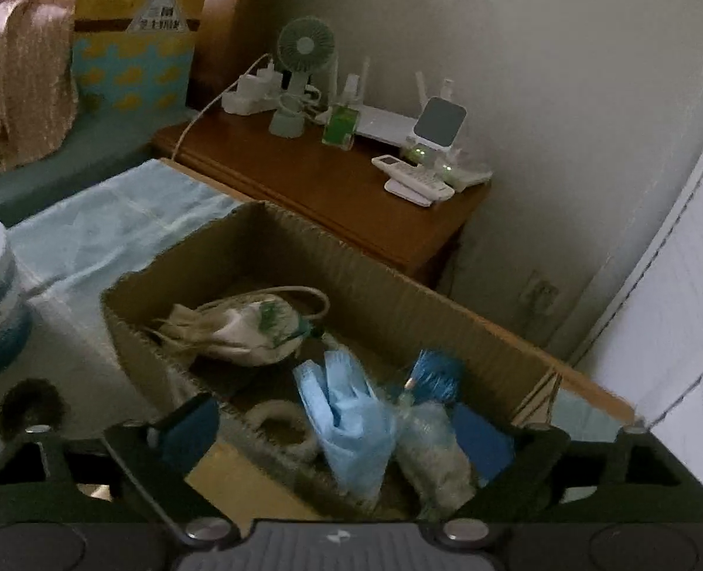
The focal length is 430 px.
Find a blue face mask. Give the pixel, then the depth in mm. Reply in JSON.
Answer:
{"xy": [348, 421], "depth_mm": 197}

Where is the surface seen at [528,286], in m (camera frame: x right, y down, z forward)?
(0.373, -0.001, 0.874)

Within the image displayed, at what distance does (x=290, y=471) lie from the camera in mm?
164

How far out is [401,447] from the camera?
21.9 cm

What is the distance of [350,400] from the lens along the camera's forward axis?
20.5cm

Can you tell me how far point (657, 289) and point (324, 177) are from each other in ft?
1.781

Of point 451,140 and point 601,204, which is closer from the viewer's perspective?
point 451,140

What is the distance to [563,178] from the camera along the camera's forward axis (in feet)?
2.421

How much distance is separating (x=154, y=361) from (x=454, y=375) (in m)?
0.171

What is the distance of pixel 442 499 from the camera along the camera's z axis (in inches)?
7.79

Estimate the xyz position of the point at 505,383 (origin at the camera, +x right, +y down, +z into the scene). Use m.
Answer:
(0.094, 0.059, 0.251)

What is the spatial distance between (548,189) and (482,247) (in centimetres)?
19.3

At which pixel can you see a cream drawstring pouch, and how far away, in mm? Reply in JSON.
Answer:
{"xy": [242, 328], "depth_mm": 223}

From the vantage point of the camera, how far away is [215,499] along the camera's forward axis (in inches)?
5.77

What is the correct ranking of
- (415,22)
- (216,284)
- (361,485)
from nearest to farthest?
(361,485) < (216,284) < (415,22)

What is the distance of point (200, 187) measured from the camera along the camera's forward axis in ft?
1.381

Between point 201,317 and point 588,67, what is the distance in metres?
0.746

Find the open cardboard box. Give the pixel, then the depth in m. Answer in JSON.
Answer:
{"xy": [365, 269], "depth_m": 0.272}

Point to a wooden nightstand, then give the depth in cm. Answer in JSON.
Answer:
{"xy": [330, 181], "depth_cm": 61.5}

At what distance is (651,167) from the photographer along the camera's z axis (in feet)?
2.082

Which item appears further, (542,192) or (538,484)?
(542,192)
